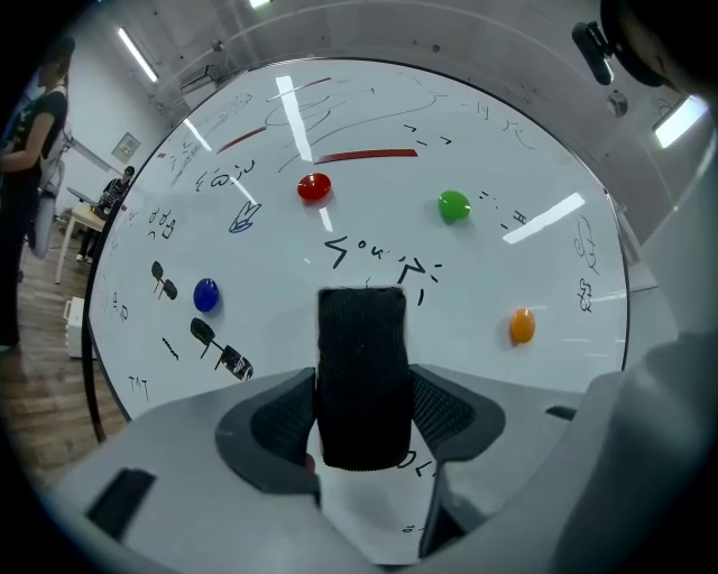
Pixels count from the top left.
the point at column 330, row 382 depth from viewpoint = 0.08 m
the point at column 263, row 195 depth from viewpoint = 0.14 m
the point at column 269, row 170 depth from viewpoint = 0.15 m
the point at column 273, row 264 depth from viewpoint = 0.13 m
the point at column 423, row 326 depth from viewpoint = 0.12 m
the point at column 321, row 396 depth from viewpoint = 0.08 m
